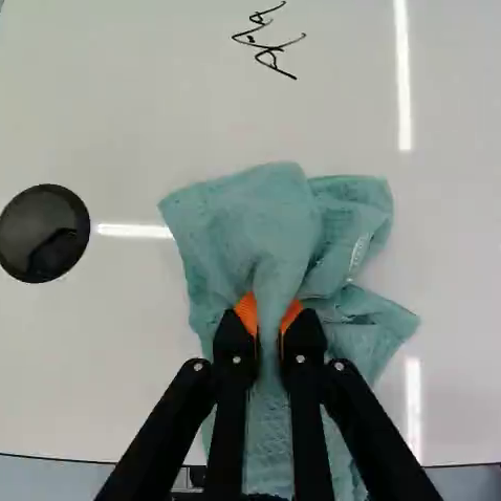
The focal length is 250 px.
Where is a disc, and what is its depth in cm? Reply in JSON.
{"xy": [41, 235], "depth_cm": 22.1}
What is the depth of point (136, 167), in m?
0.230
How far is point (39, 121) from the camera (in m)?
0.238
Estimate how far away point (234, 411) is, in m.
0.102
